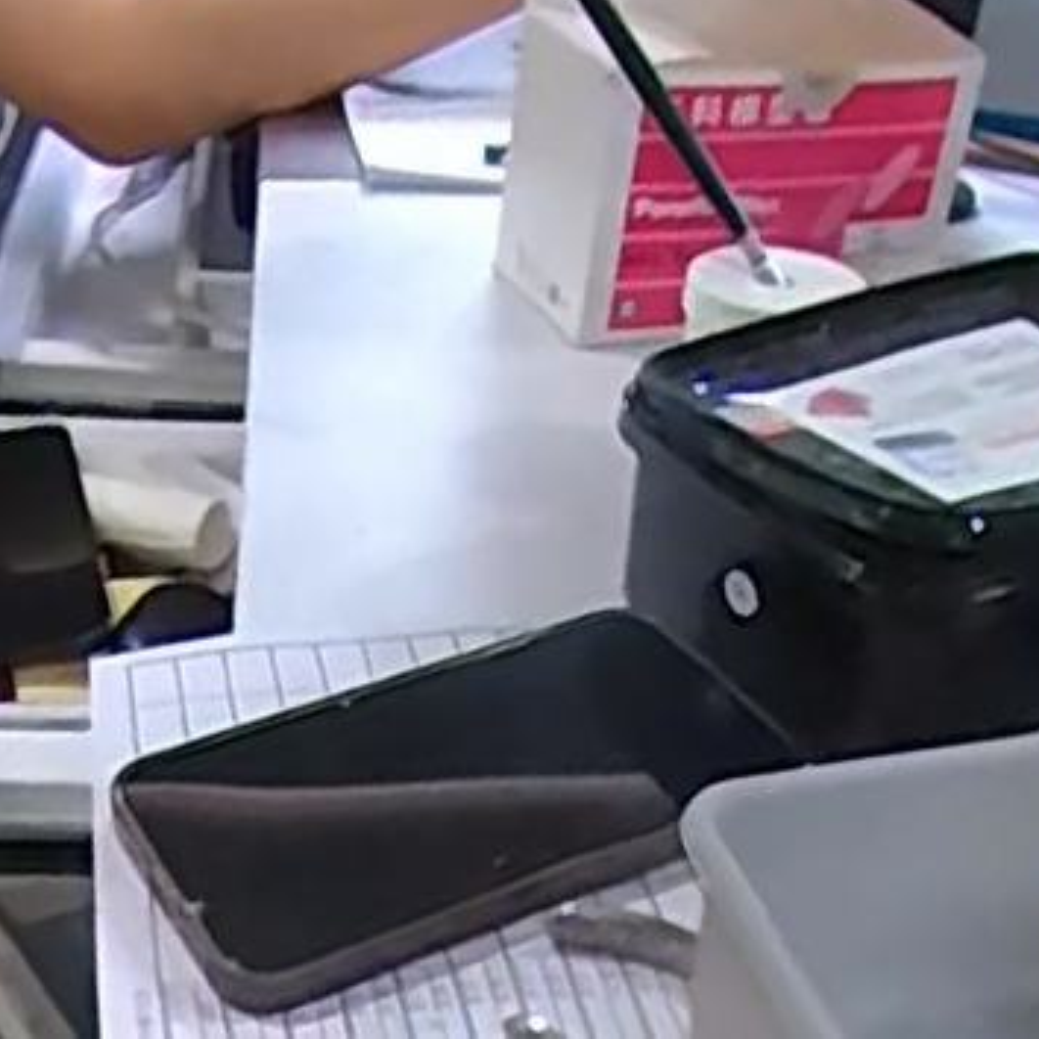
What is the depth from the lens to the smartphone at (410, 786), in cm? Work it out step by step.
Edges: (157, 903), (749, 707)
True size across the line of sight ≈ 15.4 cm
Size in pixels = √((749 - 157)² + (903 - 707)²) = 624 px
Focal length ≈ 1830 px
Depth = focal length × true size / size in pixels = 1830 × 15.4 / 624 = 45.2 cm
